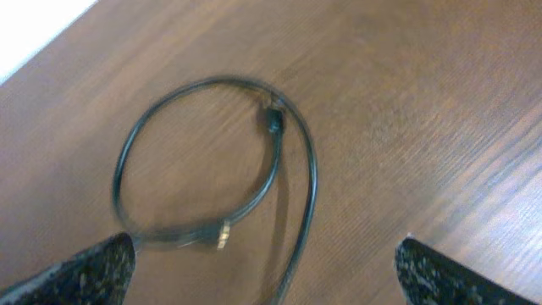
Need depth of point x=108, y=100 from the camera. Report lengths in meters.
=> That's 0.270 meters.
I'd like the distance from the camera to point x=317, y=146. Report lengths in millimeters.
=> I'd say 217 millimeters.
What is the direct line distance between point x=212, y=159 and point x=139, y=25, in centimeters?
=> That's roughly 18.7 centimeters.
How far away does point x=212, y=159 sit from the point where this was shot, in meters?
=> Around 0.228 meters.
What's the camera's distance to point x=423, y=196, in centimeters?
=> 19.0 centimeters from the camera.
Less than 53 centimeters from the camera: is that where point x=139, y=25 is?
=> Yes
